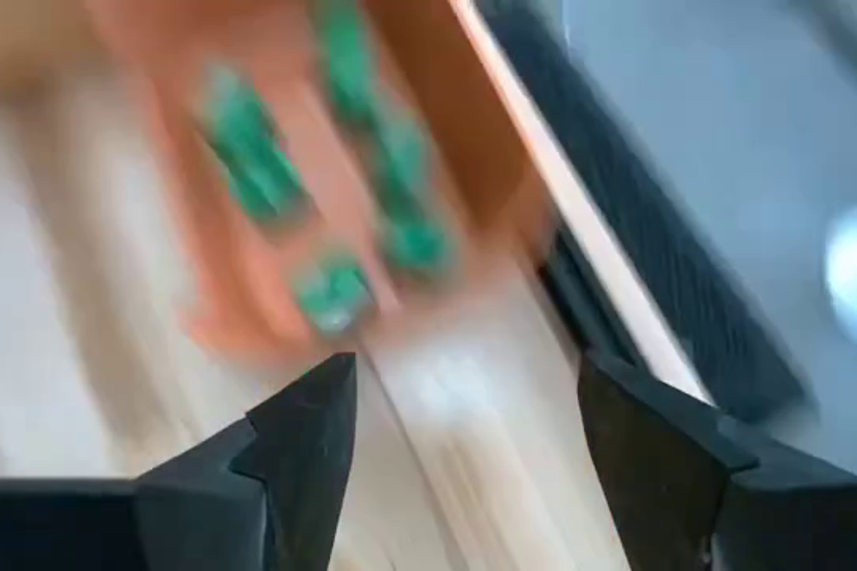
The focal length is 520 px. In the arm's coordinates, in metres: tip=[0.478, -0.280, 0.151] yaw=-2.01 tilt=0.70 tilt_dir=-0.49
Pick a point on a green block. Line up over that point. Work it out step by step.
Green block: at (334, 291)
Going straight down, the gripper lands at: (426, 426)
Offset right in the image ≈ -0.045 m
Offset up in the image ≈ 0.061 m
Image right, in the arm's axes = (cos(yaw), sin(yaw)) = (cos(-2.01), sin(-2.01)) = (-0.425, -0.905)
Image up, in the arm's axes = (-sin(yaw), cos(yaw)) = (0.905, -0.425)
Move = offset right × image right + offset up × image up = -0.045 × (-0.425, -0.905) + 0.061 × (0.905, -0.425) = (0.074, 0.015) m
Goal = tip + move = (0.478, -0.280) + (0.074, 0.015) = (0.552, -0.265) m
Distance to move = √(0.074² + 0.015²) = 0.076 m
Lined up already (within 0.02 m)? 0.076 ≥ 0.02, so no
